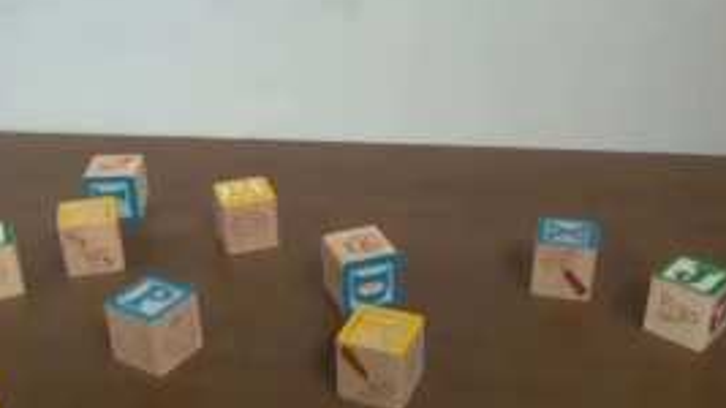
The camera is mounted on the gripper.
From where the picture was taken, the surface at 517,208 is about 21.6 in away.
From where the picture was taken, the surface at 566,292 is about 17.8 in away.
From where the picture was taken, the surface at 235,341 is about 16.7 in away.
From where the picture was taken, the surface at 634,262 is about 19.2 in away.
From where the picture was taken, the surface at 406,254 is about 19.5 in away.
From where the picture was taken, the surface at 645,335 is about 16.6 in away.
